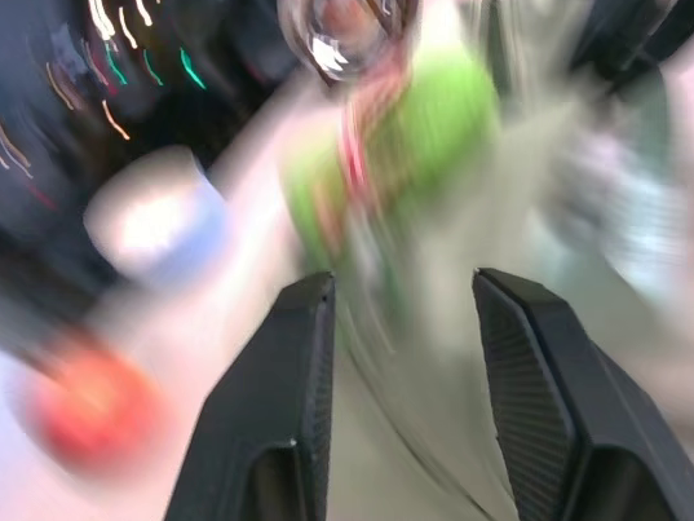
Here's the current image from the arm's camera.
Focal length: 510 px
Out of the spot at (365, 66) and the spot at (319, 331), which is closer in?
the spot at (319, 331)
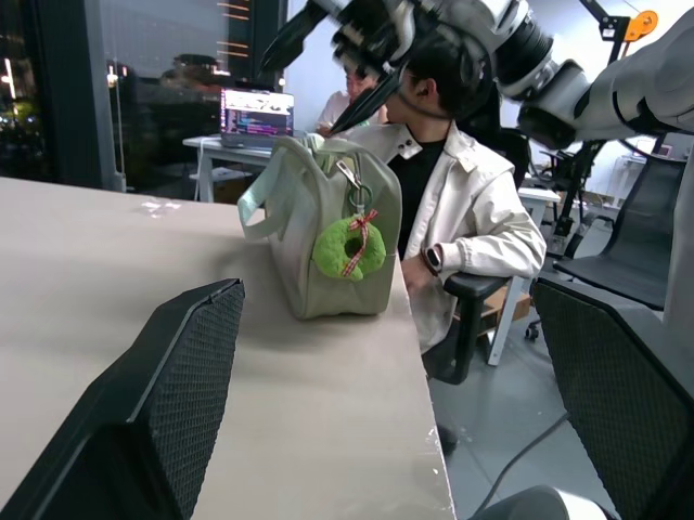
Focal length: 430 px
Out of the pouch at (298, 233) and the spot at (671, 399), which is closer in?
the spot at (671, 399)
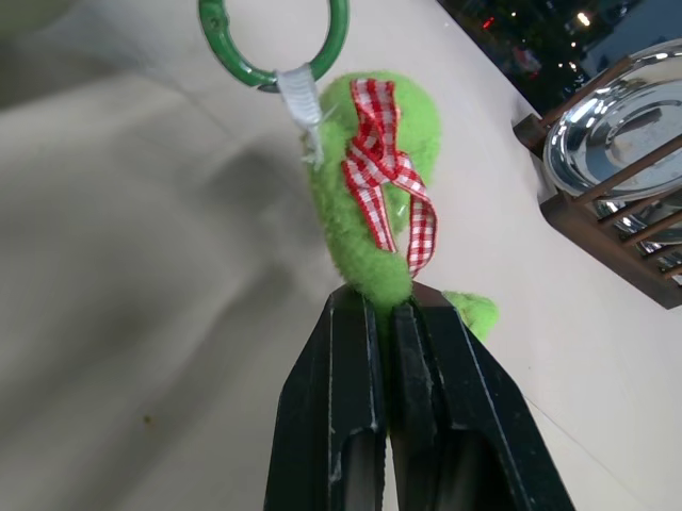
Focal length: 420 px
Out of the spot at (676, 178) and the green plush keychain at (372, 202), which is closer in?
the green plush keychain at (372, 202)
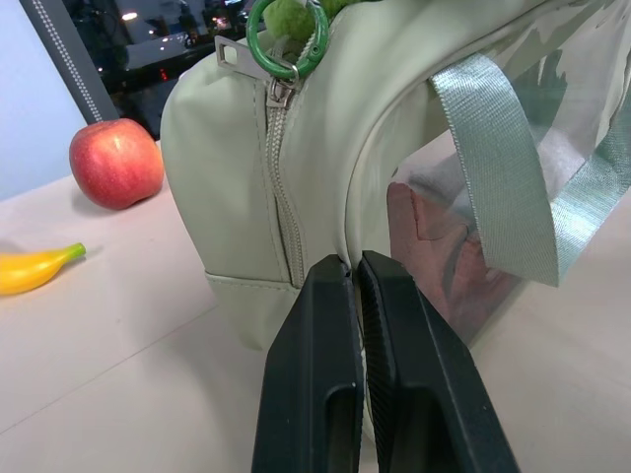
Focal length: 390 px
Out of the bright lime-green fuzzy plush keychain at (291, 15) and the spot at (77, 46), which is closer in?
the bright lime-green fuzzy plush keychain at (291, 15)
